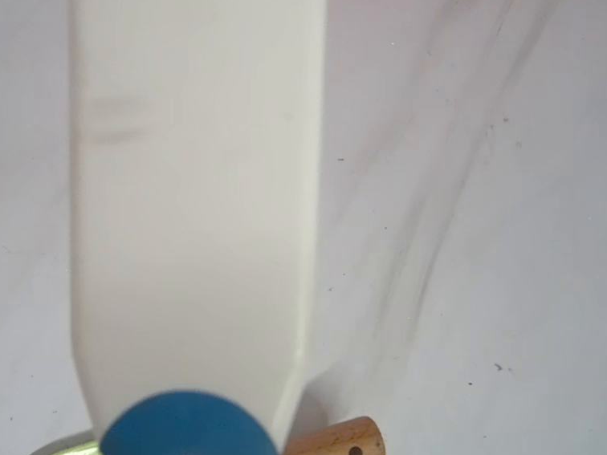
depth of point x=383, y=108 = 34.2 centimeters
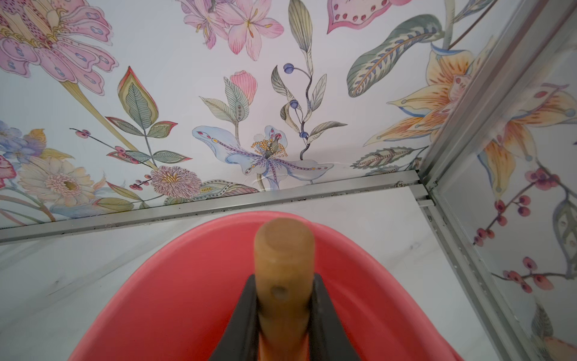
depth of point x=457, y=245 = 30.6 centimeters
